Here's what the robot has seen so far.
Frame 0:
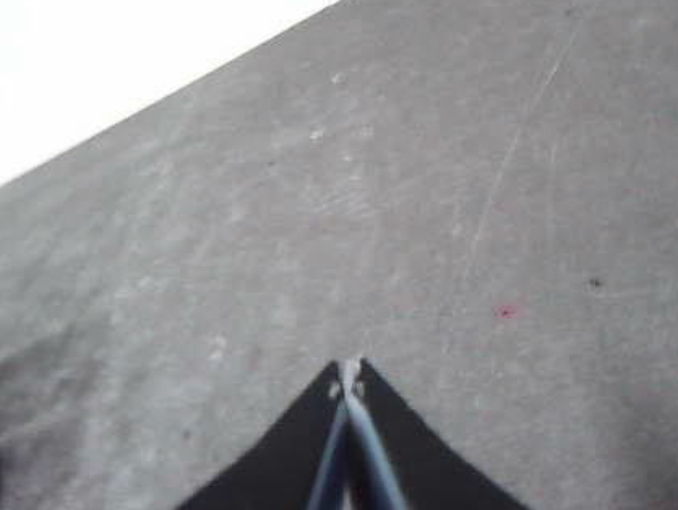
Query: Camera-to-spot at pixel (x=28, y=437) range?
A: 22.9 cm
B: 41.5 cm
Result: B
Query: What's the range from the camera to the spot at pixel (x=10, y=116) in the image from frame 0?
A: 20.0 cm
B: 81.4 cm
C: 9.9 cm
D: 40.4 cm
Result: B
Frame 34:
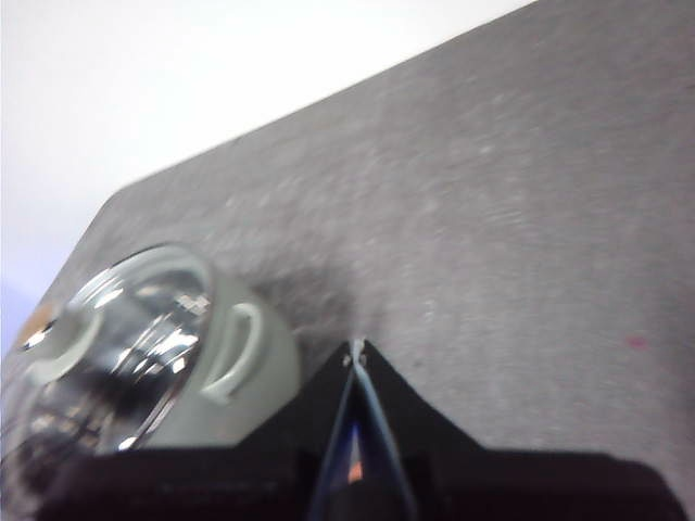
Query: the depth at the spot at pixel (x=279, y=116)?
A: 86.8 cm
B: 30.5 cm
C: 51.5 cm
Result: A
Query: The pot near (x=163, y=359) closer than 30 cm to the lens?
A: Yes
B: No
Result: B
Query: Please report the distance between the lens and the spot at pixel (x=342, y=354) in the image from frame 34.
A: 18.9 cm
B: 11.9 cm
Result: B
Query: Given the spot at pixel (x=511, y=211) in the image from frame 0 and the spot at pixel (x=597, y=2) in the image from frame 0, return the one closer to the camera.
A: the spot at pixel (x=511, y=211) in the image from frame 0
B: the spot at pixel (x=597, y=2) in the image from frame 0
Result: A
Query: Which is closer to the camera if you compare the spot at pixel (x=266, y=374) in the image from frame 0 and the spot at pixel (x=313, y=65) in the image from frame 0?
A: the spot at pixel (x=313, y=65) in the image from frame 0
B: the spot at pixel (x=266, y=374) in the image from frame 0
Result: B
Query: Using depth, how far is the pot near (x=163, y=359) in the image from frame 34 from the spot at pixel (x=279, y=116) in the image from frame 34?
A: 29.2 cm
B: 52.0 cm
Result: B
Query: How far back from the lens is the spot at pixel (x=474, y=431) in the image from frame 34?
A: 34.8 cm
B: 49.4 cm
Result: A
